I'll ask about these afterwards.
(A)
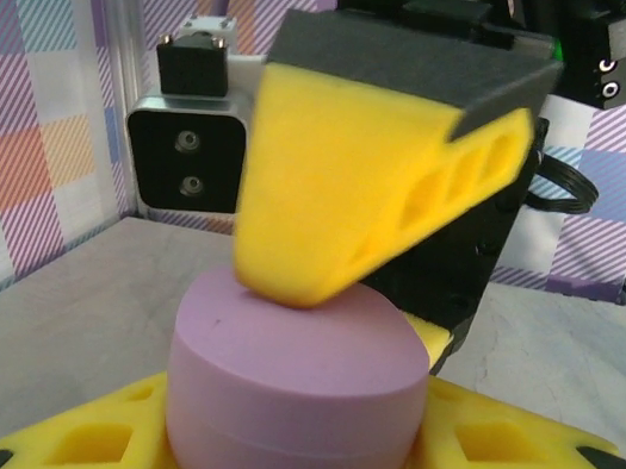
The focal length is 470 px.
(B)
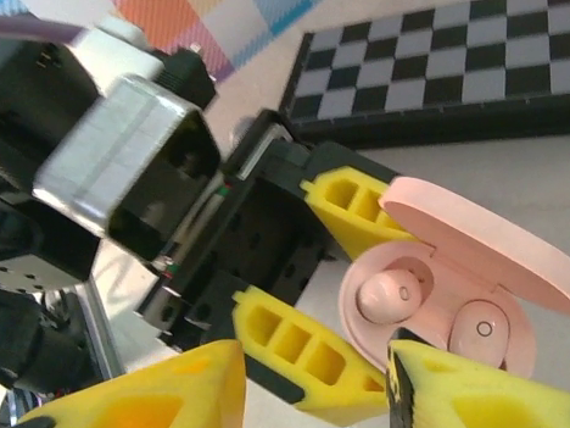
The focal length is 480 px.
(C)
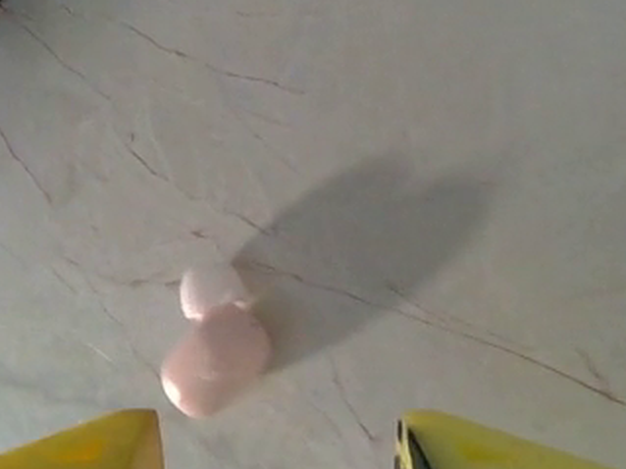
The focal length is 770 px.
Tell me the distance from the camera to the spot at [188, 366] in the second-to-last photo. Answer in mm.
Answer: 81
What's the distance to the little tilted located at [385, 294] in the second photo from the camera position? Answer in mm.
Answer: 140
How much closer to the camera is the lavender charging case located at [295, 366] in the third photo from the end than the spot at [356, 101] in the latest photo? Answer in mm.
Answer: 77
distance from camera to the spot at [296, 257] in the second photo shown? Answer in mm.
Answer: 210
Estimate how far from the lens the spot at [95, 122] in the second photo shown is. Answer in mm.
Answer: 123
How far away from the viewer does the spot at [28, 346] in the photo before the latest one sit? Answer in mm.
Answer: 477
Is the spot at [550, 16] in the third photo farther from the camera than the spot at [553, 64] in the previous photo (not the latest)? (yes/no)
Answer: no
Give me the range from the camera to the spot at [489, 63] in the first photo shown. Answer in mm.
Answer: 85
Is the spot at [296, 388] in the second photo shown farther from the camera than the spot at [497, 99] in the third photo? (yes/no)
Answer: yes
